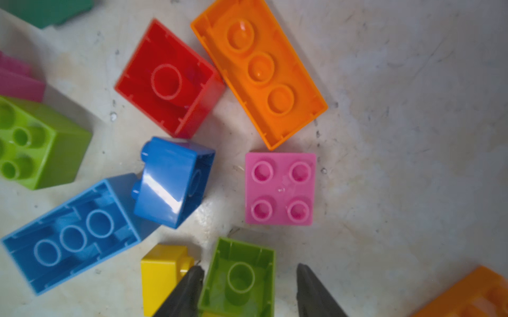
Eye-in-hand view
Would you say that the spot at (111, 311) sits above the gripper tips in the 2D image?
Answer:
No.
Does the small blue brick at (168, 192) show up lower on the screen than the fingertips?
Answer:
No.
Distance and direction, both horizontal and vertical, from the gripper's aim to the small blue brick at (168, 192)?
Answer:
In the plane normal to the approach direction, the tool must move to align with the small blue brick at (168, 192) by 1.3 inches left and 1.9 inches up.
